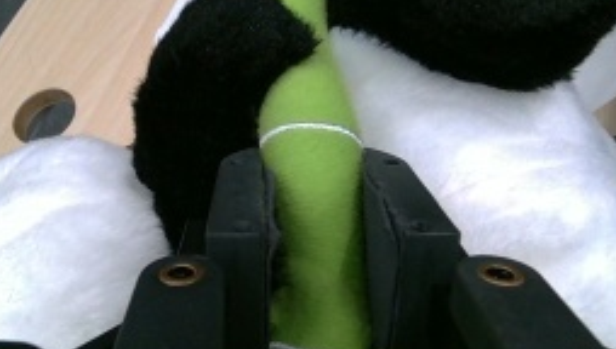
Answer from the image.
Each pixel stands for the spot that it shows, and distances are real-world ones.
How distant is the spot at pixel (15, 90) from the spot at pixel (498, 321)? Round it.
Around 17 in

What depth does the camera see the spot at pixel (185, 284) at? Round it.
Around 3 in

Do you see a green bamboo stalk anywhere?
Yes

